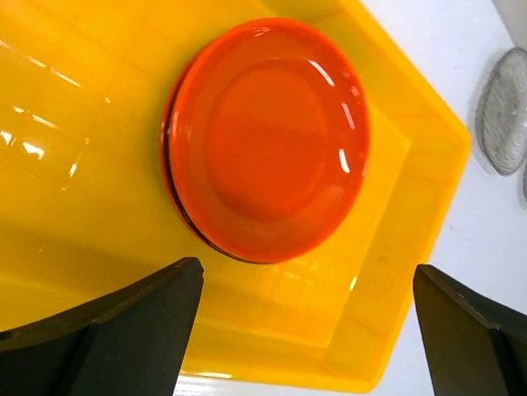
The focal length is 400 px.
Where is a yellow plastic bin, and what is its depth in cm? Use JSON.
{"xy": [403, 181], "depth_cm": 38.5}
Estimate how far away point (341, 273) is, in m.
0.368
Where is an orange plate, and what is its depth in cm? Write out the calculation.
Location: (266, 136)
Edges: (262, 19), (273, 262)
Apparent size = √((273 − 262)² + (262 − 19)²) = 243 px
Real size ≈ 14.8 cm
Distance from the camera = focal length × real size / apparent size = 400 × 14.8 / 243 = 24.4 cm
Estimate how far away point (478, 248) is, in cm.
53.6
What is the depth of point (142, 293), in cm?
10.6
